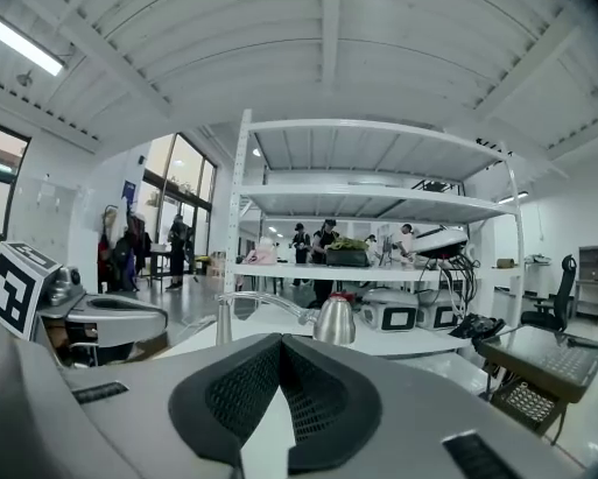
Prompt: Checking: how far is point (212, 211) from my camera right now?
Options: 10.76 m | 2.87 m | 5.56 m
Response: 5.56 m

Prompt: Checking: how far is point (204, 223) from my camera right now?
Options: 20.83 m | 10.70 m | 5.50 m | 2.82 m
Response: 5.50 m

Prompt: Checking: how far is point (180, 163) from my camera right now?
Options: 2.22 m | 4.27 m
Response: 4.27 m

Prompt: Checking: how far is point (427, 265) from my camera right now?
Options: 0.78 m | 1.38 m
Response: 0.78 m

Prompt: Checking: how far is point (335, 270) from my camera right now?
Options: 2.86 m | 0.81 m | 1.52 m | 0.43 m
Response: 0.81 m

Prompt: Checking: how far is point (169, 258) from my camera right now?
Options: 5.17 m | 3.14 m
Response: 3.14 m

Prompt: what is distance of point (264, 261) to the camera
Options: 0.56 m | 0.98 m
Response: 0.98 m

